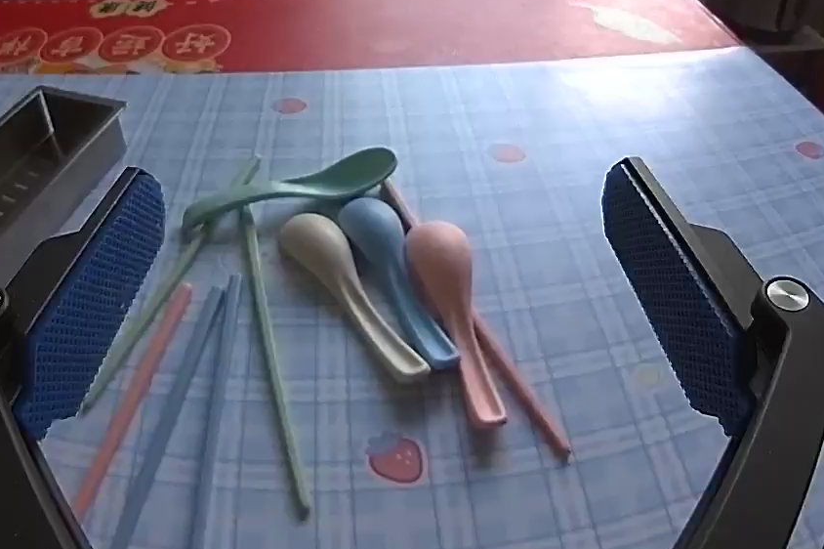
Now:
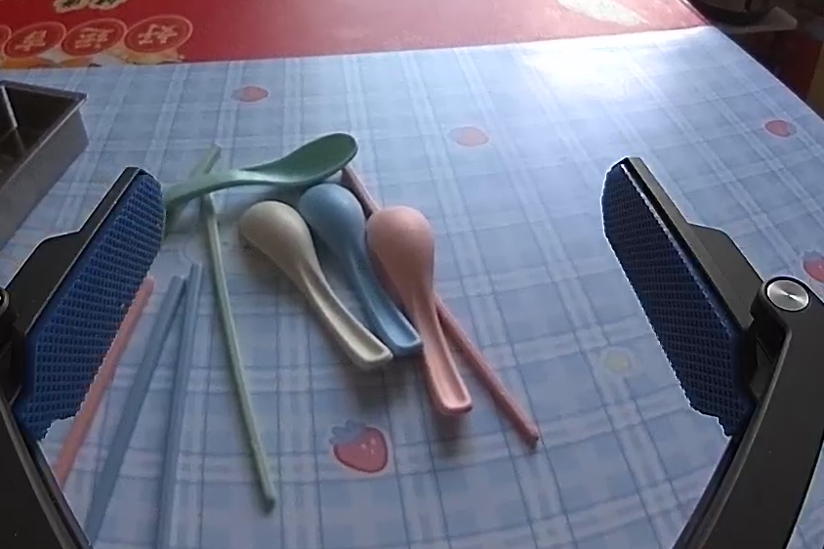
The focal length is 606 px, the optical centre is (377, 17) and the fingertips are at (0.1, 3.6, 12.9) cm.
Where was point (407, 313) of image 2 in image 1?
[445, 327]
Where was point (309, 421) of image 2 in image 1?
[346, 431]
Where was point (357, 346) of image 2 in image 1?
[395, 358]
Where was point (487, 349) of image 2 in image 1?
[523, 363]
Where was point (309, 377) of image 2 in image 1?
[346, 388]
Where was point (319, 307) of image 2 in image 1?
[358, 319]
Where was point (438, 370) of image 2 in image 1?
[474, 384]
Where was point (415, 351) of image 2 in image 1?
[452, 364]
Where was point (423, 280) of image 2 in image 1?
[461, 295]
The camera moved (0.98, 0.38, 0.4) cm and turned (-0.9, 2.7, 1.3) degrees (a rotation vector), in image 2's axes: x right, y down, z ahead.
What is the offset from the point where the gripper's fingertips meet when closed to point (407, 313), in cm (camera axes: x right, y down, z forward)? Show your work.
Match in image 1: (445, 327)
Lens distortion: too large to triangulate
Depth by eye ≈ 28.7 cm
Right of the camera ≈ 1.6 cm
Down from the camera ≈ 15.3 cm
From the fingertips = (right, down, depth) - fingertips = (1.6, 15.3, 28.7) - (0.1, 3.6, 12.9) = (1.5, 11.7, 15.8) cm
Between the fingers? no
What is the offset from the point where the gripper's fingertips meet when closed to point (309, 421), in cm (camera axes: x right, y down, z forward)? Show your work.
Match in image 1: (346, 431)
Lens distortion: too large to triangulate
Depth by eye ≈ 23.2 cm
Right of the camera ≈ -3.1 cm
Down from the camera ≈ 18.6 cm
From the fingertips = (right, down, depth) - fingertips = (-3.1, 18.6, 23.2) - (0.1, 3.6, 12.9) = (-3.2, 15.0, 10.3) cm
Between the fingers? no
